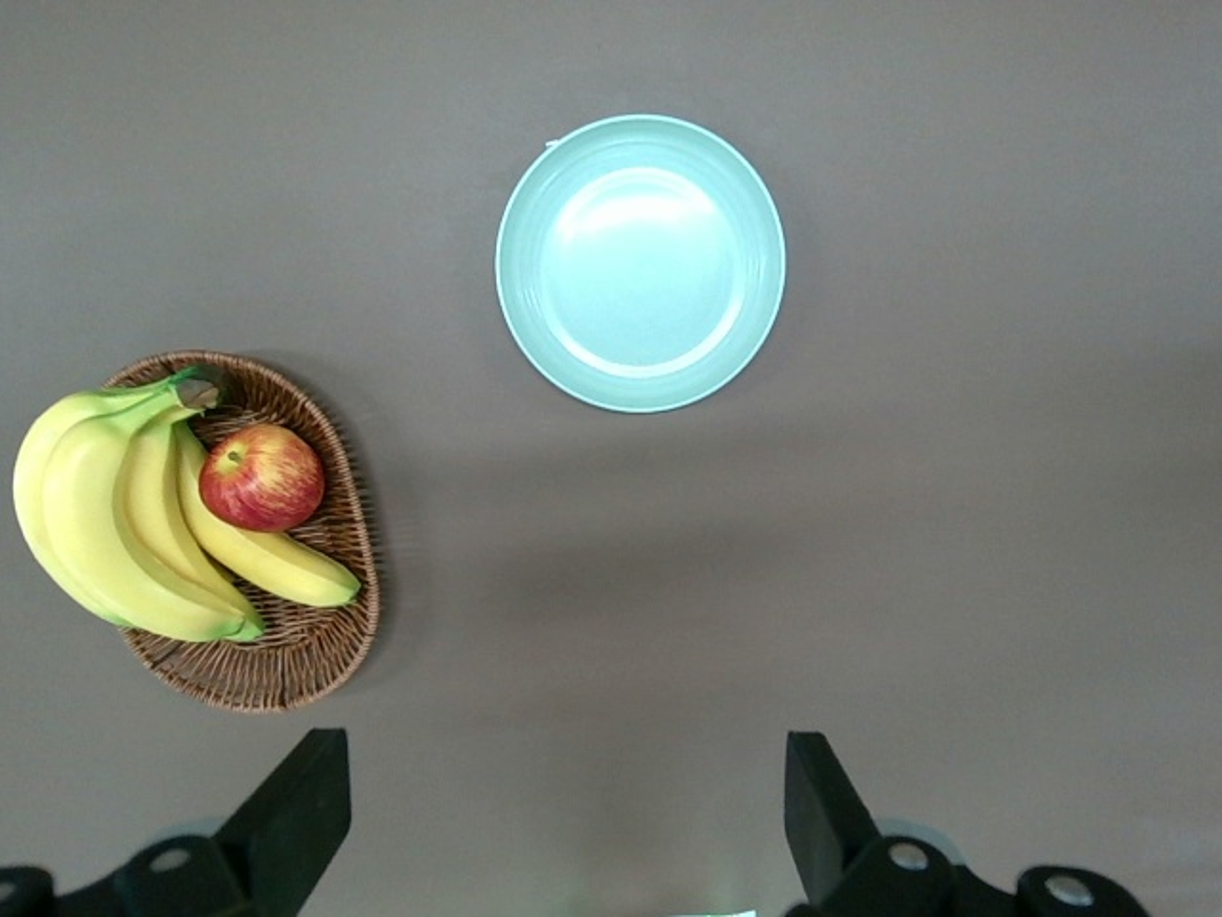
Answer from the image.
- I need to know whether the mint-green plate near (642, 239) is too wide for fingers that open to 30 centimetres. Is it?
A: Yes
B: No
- B
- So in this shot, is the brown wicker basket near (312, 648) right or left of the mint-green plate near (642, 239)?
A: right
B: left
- B
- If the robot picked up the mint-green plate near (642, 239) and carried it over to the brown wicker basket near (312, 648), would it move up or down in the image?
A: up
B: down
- B
